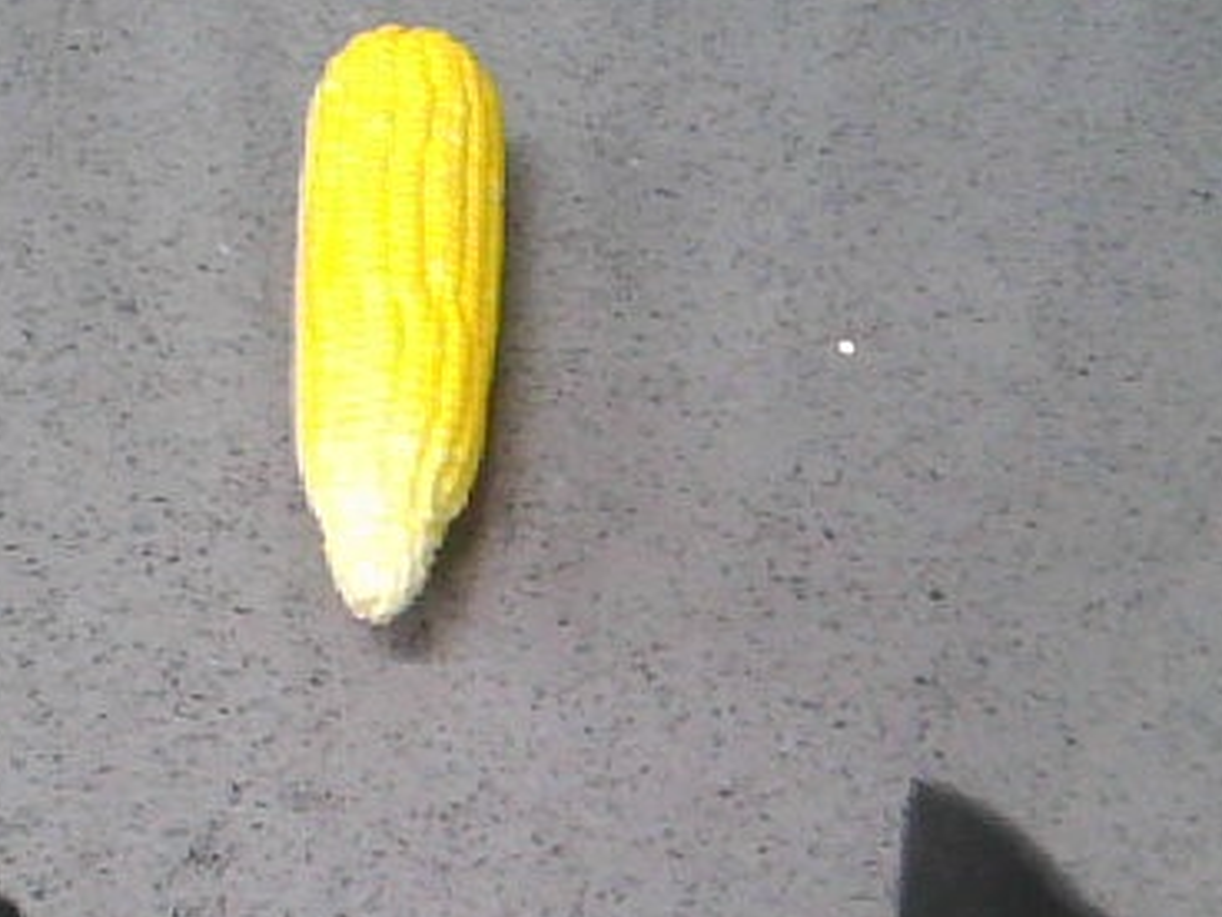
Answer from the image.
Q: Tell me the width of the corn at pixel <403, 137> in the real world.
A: Approx. 4.5 cm
